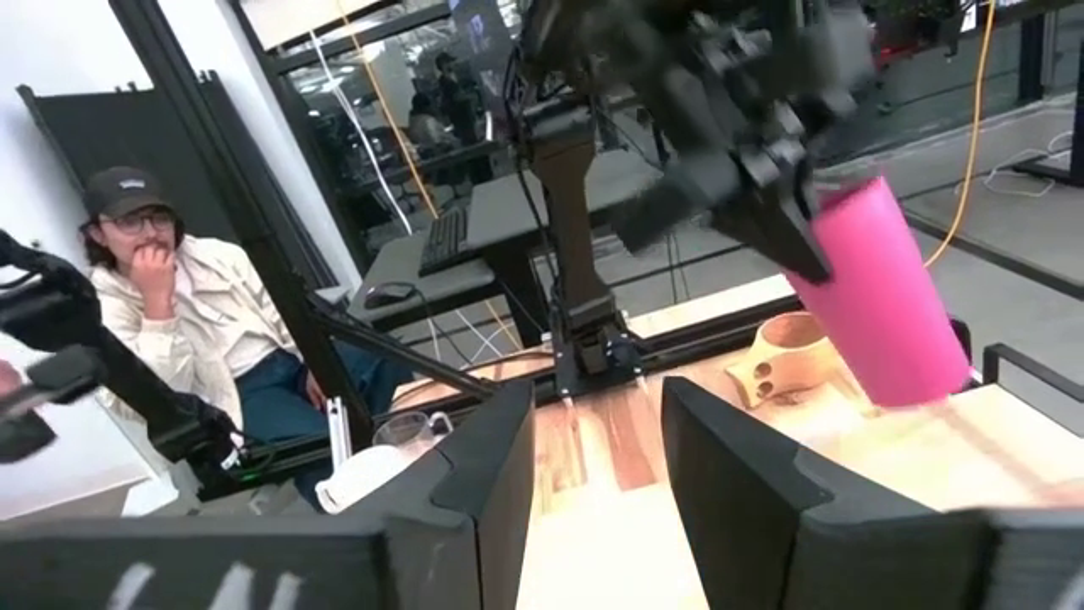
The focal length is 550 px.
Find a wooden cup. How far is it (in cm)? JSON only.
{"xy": [788, 363], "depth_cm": 63.3}
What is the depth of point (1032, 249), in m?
2.307
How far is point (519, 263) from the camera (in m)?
1.196
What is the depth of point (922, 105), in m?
3.485
